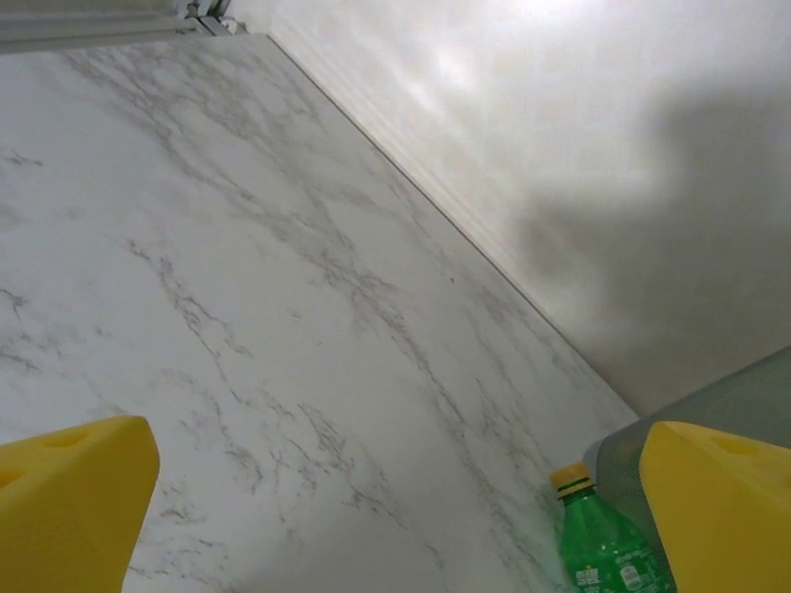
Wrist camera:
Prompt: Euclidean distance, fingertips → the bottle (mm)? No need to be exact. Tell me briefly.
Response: About 315 mm.

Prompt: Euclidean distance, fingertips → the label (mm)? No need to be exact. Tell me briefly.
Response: About 319 mm.

